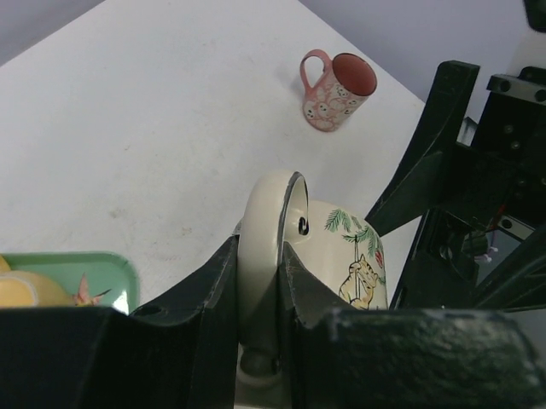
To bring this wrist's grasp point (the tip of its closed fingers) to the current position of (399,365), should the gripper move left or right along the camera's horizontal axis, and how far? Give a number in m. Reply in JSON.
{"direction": "right", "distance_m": 0.017}

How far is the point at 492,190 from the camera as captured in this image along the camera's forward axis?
20.9 cm

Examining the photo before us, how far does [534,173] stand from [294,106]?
0.493m

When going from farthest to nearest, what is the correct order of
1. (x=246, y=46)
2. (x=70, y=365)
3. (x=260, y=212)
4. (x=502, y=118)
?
(x=246, y=46)
(x=502, y=118)
(x=260, y=212)
(x=70, y=365)

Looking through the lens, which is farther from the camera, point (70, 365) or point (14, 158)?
point (14, 158)

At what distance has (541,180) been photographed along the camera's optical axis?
0.649 feet

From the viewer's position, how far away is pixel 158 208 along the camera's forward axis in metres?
0.483

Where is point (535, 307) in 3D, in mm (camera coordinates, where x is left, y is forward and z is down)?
(-137, 173, 52)

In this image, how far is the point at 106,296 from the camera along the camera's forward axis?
0.420 metres

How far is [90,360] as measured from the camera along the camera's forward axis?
0.030 meters

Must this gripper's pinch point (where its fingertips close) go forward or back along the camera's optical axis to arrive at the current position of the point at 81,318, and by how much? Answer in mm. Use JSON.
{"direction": "back", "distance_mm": 117}

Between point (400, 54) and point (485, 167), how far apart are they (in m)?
0.669

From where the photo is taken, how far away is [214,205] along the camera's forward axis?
51.5cm

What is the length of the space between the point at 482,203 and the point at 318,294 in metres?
0.185

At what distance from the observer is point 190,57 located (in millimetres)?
590

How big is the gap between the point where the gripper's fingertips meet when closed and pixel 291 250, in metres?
0.027

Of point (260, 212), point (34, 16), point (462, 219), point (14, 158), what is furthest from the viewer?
point (34, 16)

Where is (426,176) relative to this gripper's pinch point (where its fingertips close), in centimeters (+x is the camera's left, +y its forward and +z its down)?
(-10.6, 6.9, -3.8)

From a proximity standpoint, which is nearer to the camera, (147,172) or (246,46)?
(147,172)

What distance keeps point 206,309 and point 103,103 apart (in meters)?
0.526

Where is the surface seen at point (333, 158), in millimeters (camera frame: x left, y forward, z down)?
(-118, 631, -94)

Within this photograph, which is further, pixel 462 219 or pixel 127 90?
pixel 127 90

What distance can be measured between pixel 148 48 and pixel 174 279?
0.390m

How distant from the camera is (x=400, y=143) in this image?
0.709 m

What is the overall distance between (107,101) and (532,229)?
21.27 inches

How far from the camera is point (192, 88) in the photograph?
1.869 ft

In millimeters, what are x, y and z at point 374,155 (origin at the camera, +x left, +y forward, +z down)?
(-208, 671, -106)
